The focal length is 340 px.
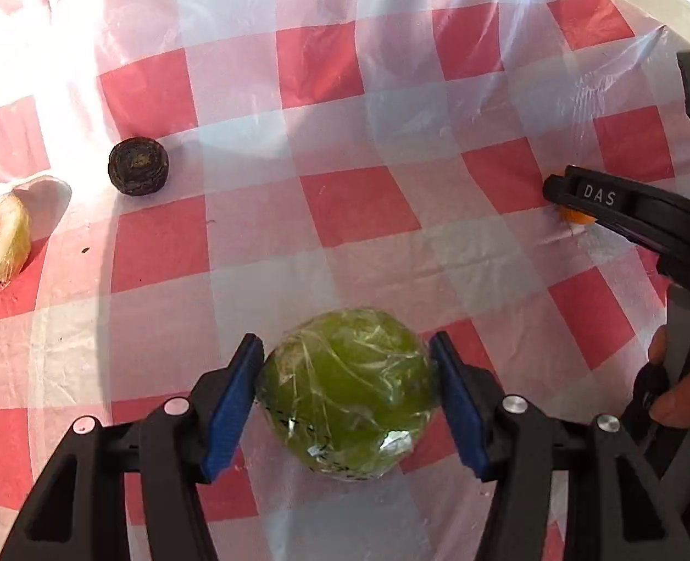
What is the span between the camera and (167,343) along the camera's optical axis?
0.460 feet

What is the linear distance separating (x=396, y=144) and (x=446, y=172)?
1.46 inches

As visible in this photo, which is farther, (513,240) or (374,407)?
(513,240)

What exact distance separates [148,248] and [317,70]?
0.134 meters

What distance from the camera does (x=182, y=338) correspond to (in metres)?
0.142

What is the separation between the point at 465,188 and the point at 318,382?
0.168m

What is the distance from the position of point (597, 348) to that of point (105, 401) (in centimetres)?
26.1

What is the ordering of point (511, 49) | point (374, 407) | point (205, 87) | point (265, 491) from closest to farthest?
point (374, 407) < point (265, 491) < point (205, 87) < point (511, 49)

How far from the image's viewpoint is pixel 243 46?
0.132 meters

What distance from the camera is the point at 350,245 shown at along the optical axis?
17.8 cm

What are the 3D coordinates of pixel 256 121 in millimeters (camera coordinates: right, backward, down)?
(-49, -166, -86)

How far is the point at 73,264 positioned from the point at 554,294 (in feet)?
0.933

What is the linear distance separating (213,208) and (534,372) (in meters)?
0.194

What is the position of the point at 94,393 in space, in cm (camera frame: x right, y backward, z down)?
(-11.7, -12.1, 5.6)

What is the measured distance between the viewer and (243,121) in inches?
6.43

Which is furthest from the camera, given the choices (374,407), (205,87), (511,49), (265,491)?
(511,49)

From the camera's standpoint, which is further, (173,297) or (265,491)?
(173,297)

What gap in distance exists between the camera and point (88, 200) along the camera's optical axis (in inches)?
6.09

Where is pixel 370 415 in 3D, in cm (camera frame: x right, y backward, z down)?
(0.7, -8.6, 3.7)

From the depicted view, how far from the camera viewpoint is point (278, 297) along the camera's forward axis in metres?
0.158

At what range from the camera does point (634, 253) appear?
0.636 feet

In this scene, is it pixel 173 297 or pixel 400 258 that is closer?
pixel 173 297

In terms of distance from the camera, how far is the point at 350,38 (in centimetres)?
14.5
